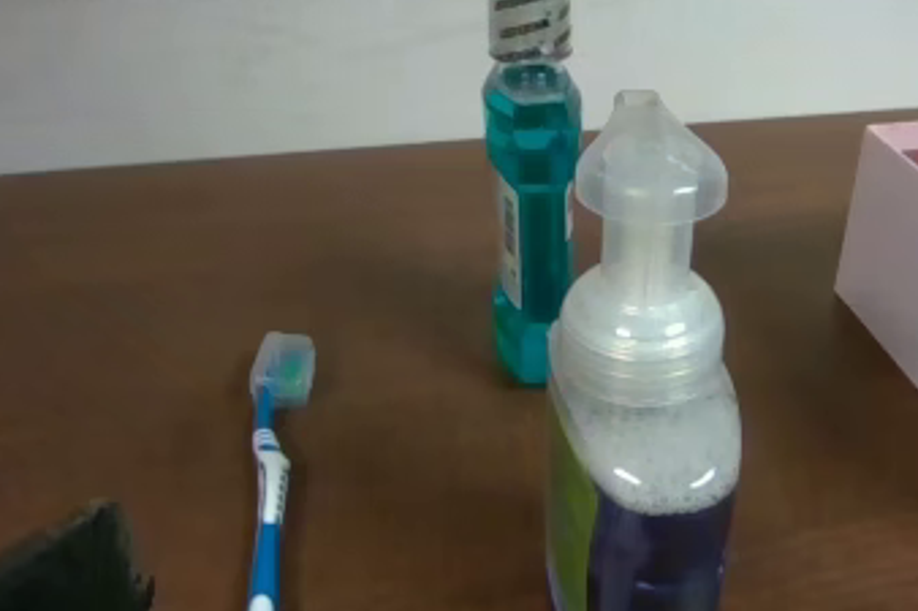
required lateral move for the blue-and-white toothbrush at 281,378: Left.
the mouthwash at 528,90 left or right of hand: Left.
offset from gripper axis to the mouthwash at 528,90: Left by 0.6 inches, down by 1.1 inches.
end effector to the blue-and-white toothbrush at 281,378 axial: 9.4 inches.
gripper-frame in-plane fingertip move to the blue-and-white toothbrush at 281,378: Left by 4.8 inches, down by 5.9 inches.
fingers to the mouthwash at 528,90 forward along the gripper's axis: 10.1 inches.
